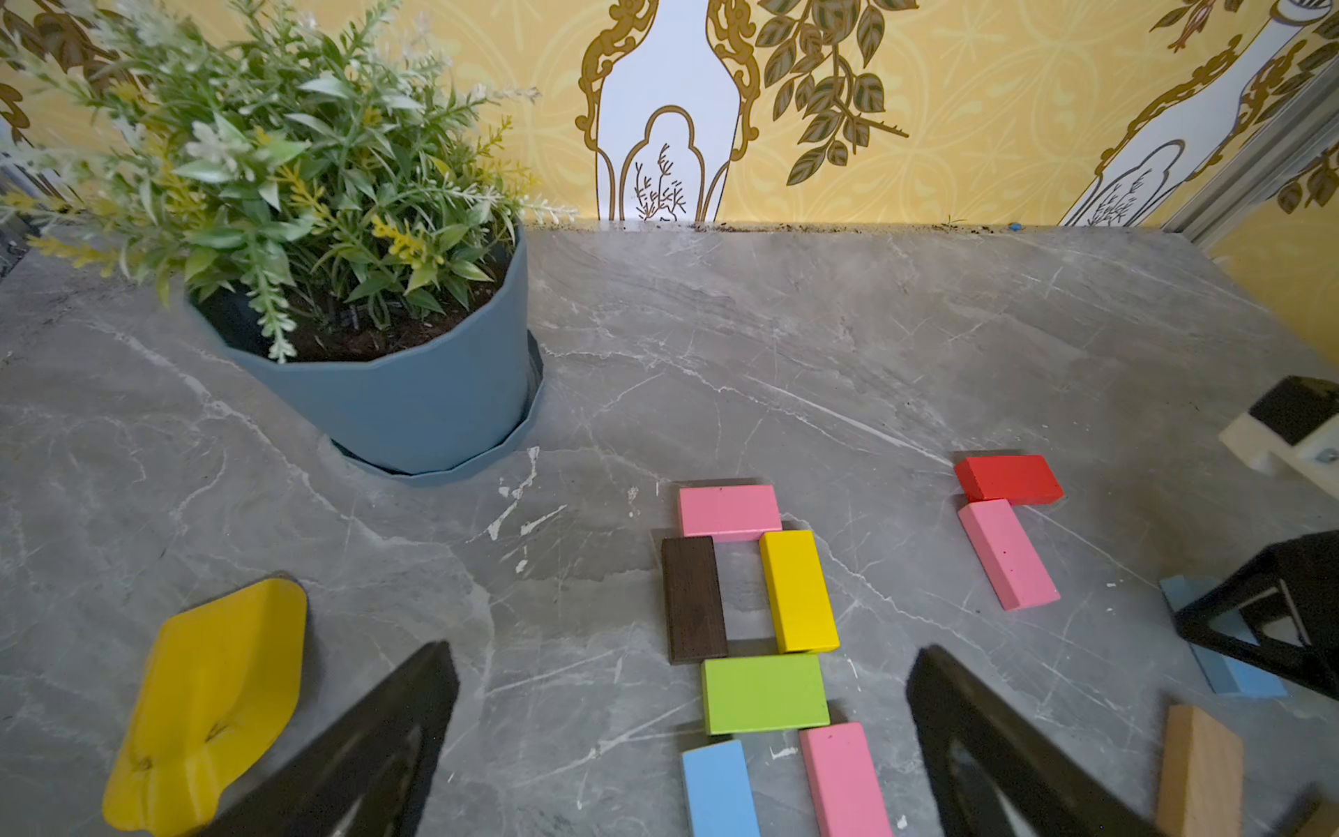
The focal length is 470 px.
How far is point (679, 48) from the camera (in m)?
0.370
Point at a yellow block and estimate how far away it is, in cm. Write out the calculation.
Location: (797, 588)
Endpoints: (769, 597), (826, 586)
Size in pixels = √((826 - 769)² + (597 - 586)²) = 58 px
Physical size ≈ 3.3 cm
Distance from the camera = focal length · physical size / size in pixels = 470 · 3.3 / 58 = 26.7 cm
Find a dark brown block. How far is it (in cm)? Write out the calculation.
Location: (694, 614)
Endpoints: (665, 601), (720, 596)
Size in pixels = √((720 - 665)² + (601 - 596)²) = 55 px
Physical size ≈ 3.0 cm
Distance from the camera = focal length · physical size / size in pixels = 470 · 3.0 / 55 = 25.6 cm
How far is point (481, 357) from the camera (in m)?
0.214
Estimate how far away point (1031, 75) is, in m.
0.430
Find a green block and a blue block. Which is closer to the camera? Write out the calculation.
Green block: pixel (760, 692), depth ≈ 23.0 cm
Blue block: pixel (727, 809), depth ≈ 20.6 cm
Depths: 20.6 < 23.0
Closer to the camera: blue block
